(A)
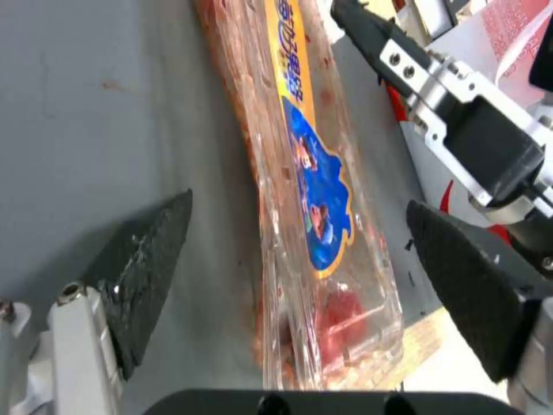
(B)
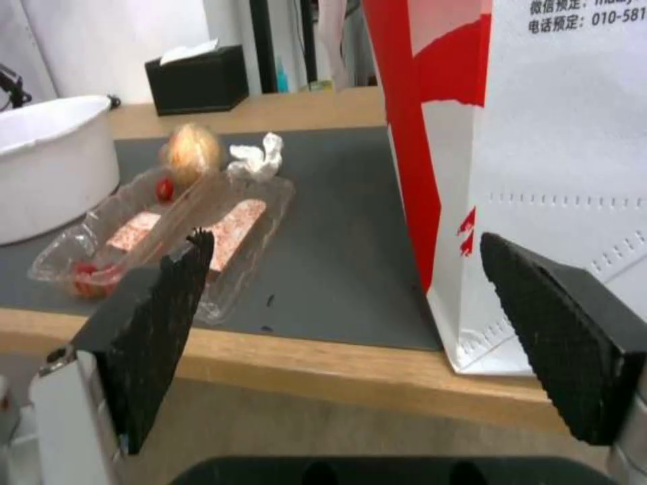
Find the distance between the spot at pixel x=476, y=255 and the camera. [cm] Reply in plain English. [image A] Its depth is about 8.8cm.
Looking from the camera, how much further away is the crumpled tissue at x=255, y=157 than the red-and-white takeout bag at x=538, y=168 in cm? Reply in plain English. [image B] 29.3cm.
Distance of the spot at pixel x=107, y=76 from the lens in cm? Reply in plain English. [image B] 97.6cm or so.
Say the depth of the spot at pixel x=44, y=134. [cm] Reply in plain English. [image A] Roughly 9.6cm from the viewpoint.
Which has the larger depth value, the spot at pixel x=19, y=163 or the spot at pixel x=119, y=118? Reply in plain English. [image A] The spot at pixel x=119, y=118.
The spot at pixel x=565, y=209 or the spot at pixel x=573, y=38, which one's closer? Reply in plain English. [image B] The spot at pixel x=573, y=38.
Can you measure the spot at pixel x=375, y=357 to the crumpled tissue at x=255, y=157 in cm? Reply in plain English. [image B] That's roughly 29.9cm.
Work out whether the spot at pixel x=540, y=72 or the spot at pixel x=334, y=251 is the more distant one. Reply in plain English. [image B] I'd go with the spot at pixel x=334, y=251.
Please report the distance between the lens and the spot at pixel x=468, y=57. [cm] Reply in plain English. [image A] Approximately 34.6cm.
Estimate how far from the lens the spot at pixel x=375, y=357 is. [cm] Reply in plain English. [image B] I'd say 24.8cm.
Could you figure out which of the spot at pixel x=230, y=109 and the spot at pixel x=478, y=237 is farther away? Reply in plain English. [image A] That's the spot at pixel x=230, y=109.
